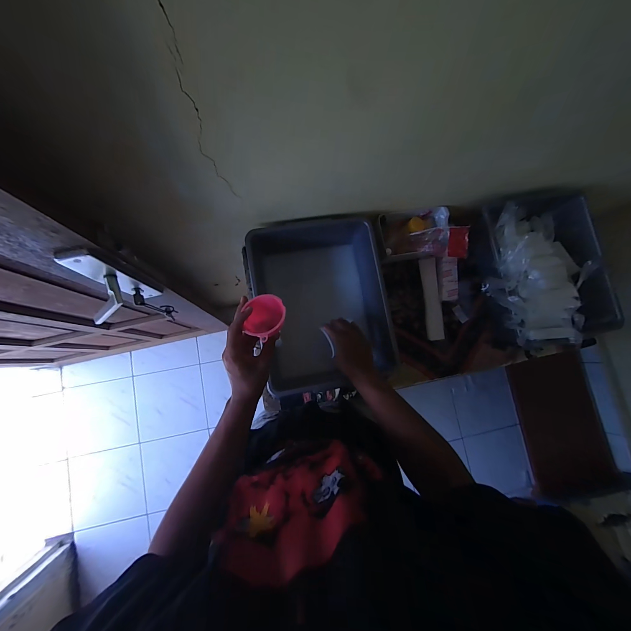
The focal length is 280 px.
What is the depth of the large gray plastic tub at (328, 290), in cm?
70.0
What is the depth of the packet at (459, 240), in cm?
67.7
